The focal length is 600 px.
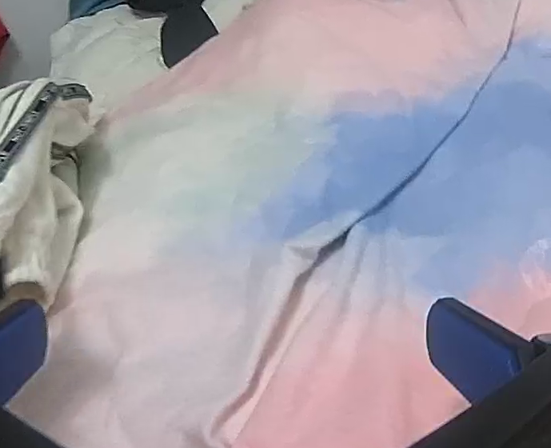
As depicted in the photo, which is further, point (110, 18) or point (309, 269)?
point (110, 18)

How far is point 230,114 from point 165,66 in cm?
65.7

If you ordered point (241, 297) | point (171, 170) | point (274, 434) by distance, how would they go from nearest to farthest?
point (274, 434)
point (241, 297)
point (171, 170)

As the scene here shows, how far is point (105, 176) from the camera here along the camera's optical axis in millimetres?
444

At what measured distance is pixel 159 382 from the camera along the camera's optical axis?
10.77 inches

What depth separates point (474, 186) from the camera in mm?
326

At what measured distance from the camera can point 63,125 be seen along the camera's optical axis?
0.452 metres

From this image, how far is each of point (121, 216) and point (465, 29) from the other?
31.6 cm

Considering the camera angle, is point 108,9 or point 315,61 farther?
point 108,9

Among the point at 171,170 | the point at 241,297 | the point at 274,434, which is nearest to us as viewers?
the point at 274,434

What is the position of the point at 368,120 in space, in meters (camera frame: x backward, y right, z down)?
(-0.388, 0.062, -0.068)

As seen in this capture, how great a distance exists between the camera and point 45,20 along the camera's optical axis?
1.503 m

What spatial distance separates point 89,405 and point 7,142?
0.679 feet

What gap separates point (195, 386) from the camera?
0.865 feet

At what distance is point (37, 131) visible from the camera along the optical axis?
0.409m

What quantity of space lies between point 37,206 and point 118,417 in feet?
0.598

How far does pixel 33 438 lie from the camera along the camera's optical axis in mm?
64

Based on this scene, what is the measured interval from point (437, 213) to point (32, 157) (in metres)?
0.272

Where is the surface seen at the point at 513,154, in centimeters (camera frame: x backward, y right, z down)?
(-33.9, 14.5, -4.0)

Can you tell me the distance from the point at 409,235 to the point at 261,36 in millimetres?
278

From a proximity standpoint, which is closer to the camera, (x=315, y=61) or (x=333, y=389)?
(x=333, y=389)

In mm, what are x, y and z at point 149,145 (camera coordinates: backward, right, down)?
(-453, -97, -61)

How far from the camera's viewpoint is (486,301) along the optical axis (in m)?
0.259
